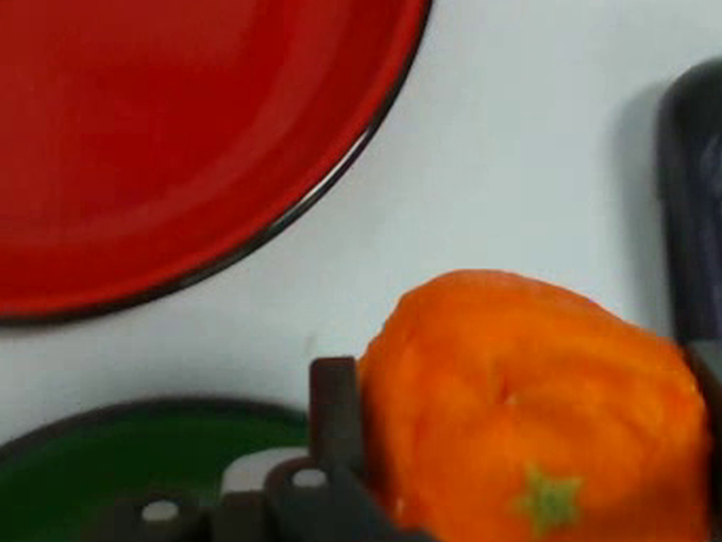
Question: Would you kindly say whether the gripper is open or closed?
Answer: Closed around a fruit

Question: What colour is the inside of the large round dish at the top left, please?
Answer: Bright red

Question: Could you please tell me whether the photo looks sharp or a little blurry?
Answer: The photo looks a little blurry and soft.

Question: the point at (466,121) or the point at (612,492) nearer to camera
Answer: The point at (612,492)

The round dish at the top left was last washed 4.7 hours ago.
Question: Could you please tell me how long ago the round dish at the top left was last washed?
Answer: It was last washed 4.7 hours ago.

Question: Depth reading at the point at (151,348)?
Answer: 37.7 centimeters

